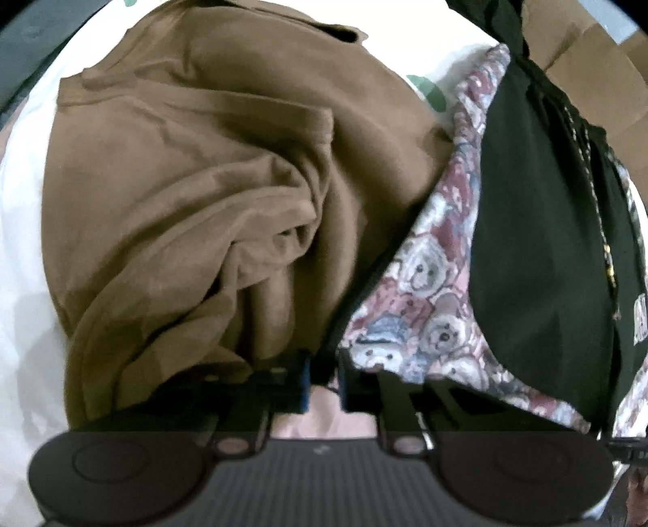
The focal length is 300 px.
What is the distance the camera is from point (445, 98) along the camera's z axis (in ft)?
0.92

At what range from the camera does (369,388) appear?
94mm

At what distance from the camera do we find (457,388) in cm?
8.5

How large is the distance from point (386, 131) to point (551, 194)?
27.2cm

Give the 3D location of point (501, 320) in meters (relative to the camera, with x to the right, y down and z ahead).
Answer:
(0.169, 0.033, 0.243)

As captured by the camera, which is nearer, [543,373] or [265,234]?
[265,234]

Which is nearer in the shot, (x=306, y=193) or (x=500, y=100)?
(x=306, y=193)

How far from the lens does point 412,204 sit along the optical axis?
20.2 centimetres

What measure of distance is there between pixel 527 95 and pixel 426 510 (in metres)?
0.53

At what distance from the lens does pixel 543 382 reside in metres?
0.25

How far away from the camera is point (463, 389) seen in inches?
3.32

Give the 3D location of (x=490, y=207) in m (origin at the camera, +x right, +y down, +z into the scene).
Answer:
(0.173, -0.079, 0.263)

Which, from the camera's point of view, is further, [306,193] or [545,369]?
[545,369]

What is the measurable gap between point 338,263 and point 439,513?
0.513ft

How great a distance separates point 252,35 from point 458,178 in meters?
0.21

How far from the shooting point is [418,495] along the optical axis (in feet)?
0.14

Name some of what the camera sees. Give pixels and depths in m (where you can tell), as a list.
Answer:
- big brown garment (195,195)
- teddy bear cloth (429,284)
- white sheet (24,251)
- black garment (539,227): 0.277 m

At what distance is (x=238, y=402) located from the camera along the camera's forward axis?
7.6cm
